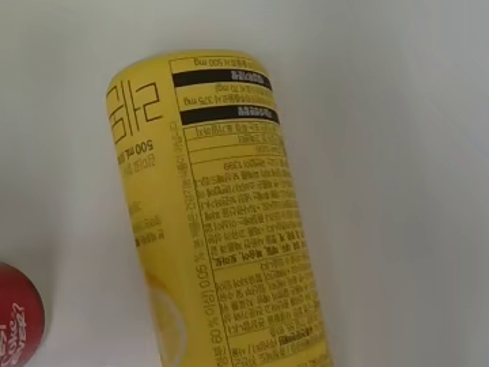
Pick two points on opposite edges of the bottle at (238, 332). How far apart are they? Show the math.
Actual span ≈ 5.9 cm
Edge pixels: (159, 350), (321, 314)
Span in the image = √((321 − 159)² + (350 − 314)²) = 166 px
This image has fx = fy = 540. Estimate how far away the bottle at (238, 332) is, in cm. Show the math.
Distance = focal length × actual span / span in the image = 540 × 5.9 / 166 = 19.2 cm
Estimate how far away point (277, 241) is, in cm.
18.7
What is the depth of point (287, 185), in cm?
19.8
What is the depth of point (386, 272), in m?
0.245
